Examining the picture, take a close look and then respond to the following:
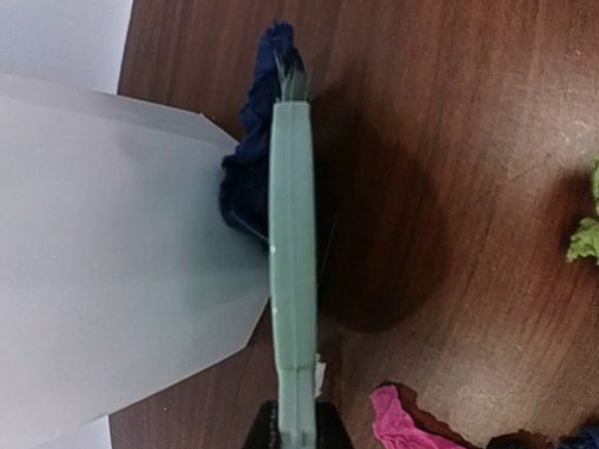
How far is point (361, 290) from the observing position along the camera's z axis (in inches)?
7.22

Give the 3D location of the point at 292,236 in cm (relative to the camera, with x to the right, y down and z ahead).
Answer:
(-0.2, 0.3, 8.5)

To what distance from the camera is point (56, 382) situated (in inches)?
4.60

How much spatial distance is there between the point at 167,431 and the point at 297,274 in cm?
33.0

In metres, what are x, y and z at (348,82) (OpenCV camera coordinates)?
(0.023, -0.066, 0.177)

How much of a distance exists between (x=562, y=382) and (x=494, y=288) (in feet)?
0.160

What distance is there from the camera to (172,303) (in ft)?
0.513

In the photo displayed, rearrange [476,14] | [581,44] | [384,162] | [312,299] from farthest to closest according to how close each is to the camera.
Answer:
1. [384,162]
2. [476,14]
3. [581,44]
4. [312,299]

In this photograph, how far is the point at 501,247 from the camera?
14.0cm

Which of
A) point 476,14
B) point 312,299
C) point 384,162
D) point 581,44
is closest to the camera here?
point 312,299

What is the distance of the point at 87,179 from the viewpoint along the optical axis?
0.129m

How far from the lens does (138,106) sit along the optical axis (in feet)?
0.631

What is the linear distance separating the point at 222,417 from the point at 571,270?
0.804ft

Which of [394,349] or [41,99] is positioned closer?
[41,99]

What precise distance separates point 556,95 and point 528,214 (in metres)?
0.046

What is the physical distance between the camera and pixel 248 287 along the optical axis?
0.651ft

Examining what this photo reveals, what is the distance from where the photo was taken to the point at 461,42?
5.55 inches

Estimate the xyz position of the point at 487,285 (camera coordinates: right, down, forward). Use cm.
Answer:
(7.4, 2.4, 14.5)

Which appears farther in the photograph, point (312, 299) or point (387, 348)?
point (387, 348)

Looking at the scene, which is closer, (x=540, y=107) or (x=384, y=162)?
(x=540, y=107)

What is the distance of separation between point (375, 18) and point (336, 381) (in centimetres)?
17.9

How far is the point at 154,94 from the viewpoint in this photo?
0.942ft

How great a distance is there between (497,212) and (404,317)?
0.062 metres
